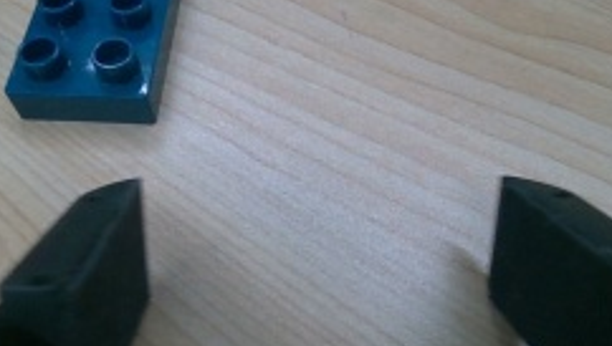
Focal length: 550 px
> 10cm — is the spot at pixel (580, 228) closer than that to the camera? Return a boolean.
True
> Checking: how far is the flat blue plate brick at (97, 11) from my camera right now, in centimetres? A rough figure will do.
Depth: 13cm.
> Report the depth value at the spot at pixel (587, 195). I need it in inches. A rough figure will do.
Around 5in.
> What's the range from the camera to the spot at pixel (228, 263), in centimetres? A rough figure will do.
Close to 11cm.
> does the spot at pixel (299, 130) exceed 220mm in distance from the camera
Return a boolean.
False
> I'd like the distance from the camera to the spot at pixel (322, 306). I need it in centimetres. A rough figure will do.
About 10cm from the camera.
